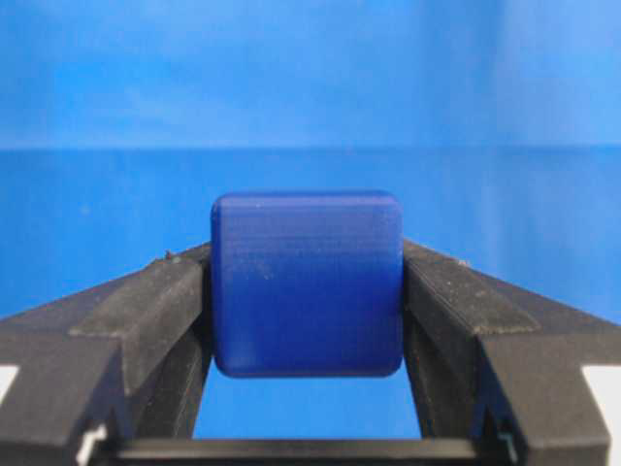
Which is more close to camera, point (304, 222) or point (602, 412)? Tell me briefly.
Should be point (602, 412).
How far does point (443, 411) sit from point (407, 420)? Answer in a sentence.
That's roughly 26.4cm.
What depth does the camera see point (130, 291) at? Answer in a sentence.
Point (130, 291) sits about 11.6cm away.
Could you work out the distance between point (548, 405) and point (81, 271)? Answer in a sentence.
My estimate is 34.1cm.
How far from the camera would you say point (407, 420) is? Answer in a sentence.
Point (407, 420) sits about 37.4cm away.
